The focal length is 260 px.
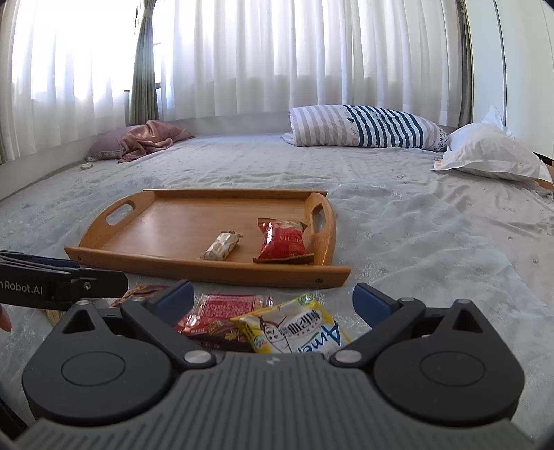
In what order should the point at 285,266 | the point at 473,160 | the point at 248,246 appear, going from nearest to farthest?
1. the point at 285,266
2. the point at 248,246
3. the point at 473,160

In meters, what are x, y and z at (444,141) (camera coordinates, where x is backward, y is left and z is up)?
(-1.145, -0.930, 0.435)

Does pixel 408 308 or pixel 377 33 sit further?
pixel 377 33

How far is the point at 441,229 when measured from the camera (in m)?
0.357

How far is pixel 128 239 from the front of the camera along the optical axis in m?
0.343

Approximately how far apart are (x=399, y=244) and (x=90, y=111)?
1.580m

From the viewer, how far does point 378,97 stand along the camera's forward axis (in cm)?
147.0

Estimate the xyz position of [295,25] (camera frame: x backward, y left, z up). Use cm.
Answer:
(-132.9, -13.7, 128.2)

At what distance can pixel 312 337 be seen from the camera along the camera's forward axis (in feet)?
0.570

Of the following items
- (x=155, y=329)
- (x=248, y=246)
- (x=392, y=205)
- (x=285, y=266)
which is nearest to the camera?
(x=155, y=329)

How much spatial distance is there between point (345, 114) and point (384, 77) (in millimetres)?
568

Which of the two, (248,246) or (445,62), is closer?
(248,246)

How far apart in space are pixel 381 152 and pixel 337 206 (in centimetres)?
78.0

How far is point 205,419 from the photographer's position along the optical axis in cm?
3.6

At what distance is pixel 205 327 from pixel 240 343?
0.105 feet

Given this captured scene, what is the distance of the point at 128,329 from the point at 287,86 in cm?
172.6

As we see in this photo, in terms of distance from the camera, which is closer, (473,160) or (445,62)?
(473,160)

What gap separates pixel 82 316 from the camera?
67 mm

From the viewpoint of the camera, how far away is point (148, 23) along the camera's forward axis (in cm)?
126.3

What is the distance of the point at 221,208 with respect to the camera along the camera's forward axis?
1.456 feet

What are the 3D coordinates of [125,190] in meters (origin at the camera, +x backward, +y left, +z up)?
(-0.520, 0.342, 0.070)

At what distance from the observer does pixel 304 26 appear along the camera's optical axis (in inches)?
52.26

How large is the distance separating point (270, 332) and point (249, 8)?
190.3 centimetres
